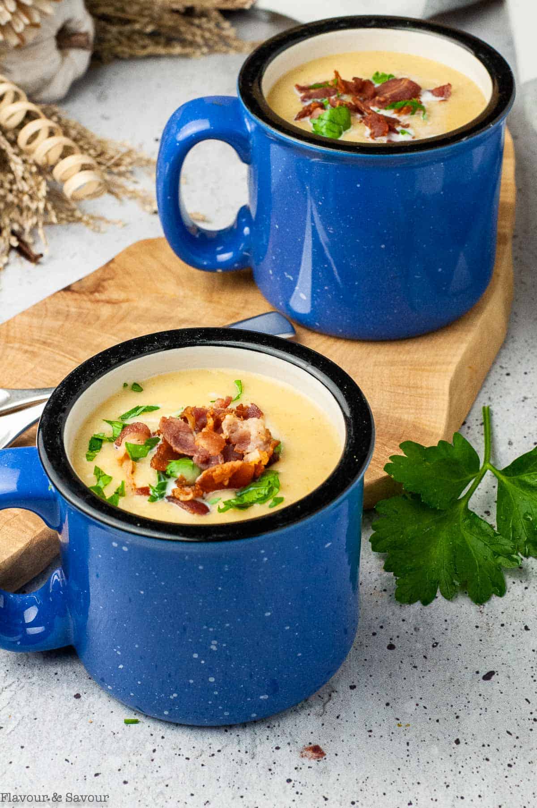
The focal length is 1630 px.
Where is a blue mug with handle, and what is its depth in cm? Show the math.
Pixel: (351, 193)
Opposite edges: (157, 174), (496, 205)
Size in pixels = √((496 - 157)² + (205 - 174)²) = 340 px
Physical size ≈ 13.3 cm
Depth = focal length × physical size / size in pixels = 1630 × 13.3 / 340 = 63.8 cm
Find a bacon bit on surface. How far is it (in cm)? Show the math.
Pixel: (226, 476)
Opposite edges: (197, 483), (255, 468)
Size in pixels = √((255 - 197)² + (483 - 468)²) = 60 px
Physical size ≈ 1.9 cm
Depth = focal length × physical size / size in pixels = 1630 × 1.9 / 60 = 51.6 cm
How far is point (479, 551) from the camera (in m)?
0.56
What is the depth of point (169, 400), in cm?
54.3
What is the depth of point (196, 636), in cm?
49.0
